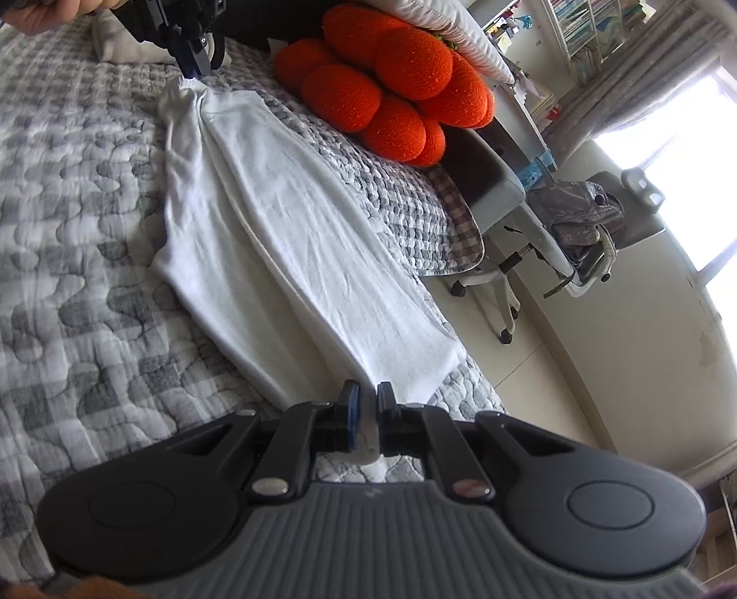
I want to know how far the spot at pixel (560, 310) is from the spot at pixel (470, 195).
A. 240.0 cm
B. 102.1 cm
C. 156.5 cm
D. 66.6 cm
C. 156.5 cm
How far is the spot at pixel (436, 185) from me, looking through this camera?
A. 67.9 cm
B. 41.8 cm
A. 67.9 cm
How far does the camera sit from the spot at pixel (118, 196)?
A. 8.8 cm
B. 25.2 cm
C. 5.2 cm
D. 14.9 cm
D. 14.9 cm
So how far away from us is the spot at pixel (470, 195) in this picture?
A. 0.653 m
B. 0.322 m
A. 0.653 m
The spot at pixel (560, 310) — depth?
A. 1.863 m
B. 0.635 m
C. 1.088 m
A. 1.863 m
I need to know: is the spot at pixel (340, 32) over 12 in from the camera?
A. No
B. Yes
B. Yes
